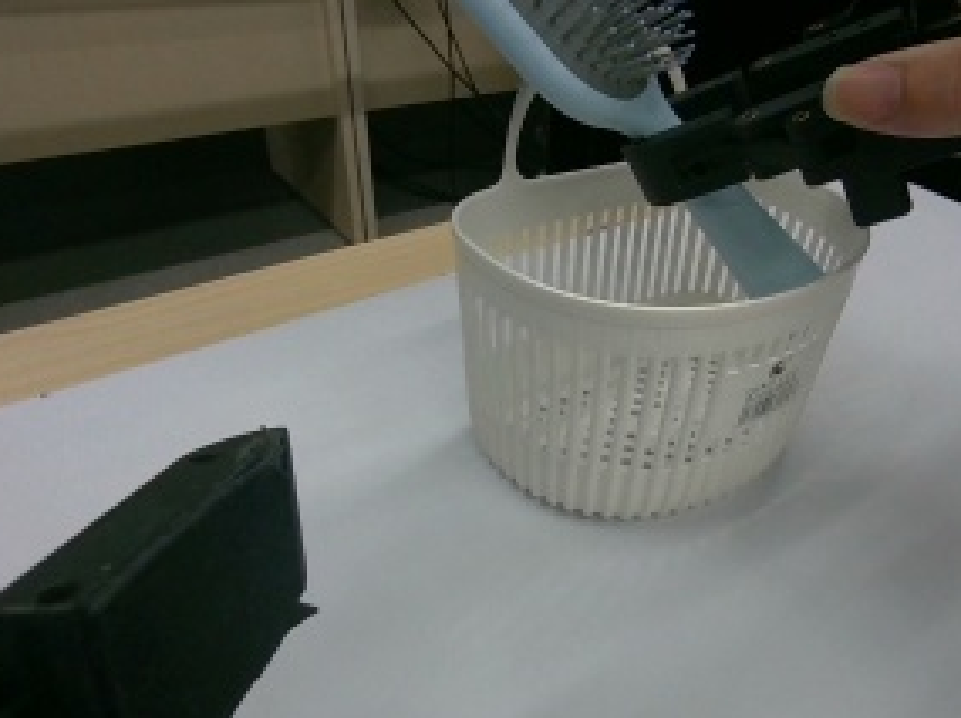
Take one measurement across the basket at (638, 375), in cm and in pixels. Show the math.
Actual span: about 13.6 cm
Edge pixels: (459, 273), (809, 384)
Apparent span = sqrt((809 - 459)^2 + (384 - 273)^2) = 367 px
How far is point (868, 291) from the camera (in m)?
0.451
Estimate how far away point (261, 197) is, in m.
1.948
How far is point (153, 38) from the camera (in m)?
1.301
